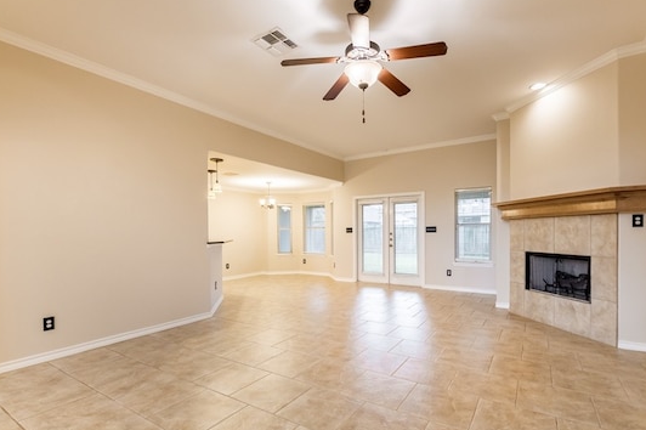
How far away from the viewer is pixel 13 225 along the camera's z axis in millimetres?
2948

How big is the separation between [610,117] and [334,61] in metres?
2.95

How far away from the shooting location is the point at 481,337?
3.41 m

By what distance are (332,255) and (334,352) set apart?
5.48m

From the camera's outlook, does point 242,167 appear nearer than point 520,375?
No

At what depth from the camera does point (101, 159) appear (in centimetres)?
350

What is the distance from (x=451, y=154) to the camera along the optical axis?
6157mm

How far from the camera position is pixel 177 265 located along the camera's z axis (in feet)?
13.4

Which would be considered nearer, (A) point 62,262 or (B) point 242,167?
(A) point 62,262

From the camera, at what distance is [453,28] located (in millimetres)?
2739

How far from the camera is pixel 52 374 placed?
2748 mm

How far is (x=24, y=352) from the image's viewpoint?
2.94 meters

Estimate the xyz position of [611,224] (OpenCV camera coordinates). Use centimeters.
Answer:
(301, 10, 314)

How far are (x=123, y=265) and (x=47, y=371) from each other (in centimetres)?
113

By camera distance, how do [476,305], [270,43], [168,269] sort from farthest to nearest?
[476,305]
[168,269]
[270,43]

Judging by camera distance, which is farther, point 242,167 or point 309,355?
point 242,167

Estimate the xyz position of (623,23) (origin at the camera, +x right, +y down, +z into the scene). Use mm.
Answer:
(2564, -1623, 2650)

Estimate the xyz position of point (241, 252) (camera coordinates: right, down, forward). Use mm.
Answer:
(-2179, 1017, 8634)

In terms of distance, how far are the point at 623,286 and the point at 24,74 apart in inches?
239

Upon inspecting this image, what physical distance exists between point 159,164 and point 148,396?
2617 millimetres

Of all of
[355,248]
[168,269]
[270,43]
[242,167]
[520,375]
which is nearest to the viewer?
[520,375]

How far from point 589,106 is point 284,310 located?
15.3 feet

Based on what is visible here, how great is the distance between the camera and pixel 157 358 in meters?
3.04
